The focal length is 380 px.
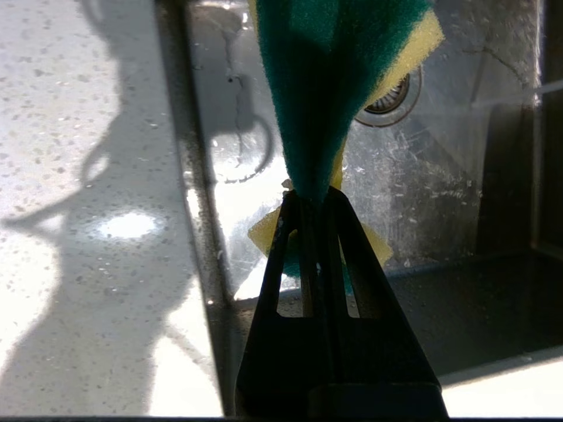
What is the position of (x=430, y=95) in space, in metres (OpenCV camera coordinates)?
(0.197, -0.152, 0.506)

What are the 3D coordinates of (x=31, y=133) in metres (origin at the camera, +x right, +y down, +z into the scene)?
(-0.153, -0.047, 0.233)

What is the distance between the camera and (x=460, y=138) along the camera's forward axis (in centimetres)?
52.3

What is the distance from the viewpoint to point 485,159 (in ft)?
1.753

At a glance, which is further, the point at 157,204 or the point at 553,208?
the point at 553,208

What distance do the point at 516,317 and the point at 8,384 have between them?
47.5 centimetres

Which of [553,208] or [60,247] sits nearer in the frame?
[60,247]

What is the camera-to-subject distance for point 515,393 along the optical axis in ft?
1.198

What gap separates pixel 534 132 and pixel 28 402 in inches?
25.17

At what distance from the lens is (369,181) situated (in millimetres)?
514

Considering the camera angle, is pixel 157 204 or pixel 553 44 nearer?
pixel 157 204

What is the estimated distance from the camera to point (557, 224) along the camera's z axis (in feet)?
1.738

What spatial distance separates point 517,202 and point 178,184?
0.511m

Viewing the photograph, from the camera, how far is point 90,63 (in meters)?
0.234

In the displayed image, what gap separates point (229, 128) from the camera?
42.4 cm

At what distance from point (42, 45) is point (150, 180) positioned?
100 mm

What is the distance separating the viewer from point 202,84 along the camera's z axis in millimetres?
416

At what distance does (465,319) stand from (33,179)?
43.1 cm

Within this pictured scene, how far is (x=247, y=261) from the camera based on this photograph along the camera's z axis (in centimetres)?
44.1

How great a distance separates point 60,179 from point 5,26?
0.092 meters

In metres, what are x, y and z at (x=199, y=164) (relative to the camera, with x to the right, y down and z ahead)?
(-0.089, -0.050, 0.415)
